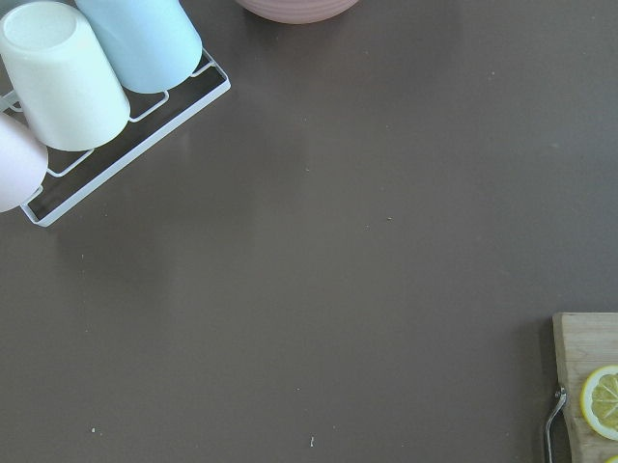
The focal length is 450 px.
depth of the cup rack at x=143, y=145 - 42.7 cm
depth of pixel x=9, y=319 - 40.3 cm
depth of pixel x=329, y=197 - 42.5 cm
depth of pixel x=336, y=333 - 39.9 cm
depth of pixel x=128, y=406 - 38.7 cm
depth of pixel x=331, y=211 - 42.2 cm
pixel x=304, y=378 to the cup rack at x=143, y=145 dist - 26.3 cm
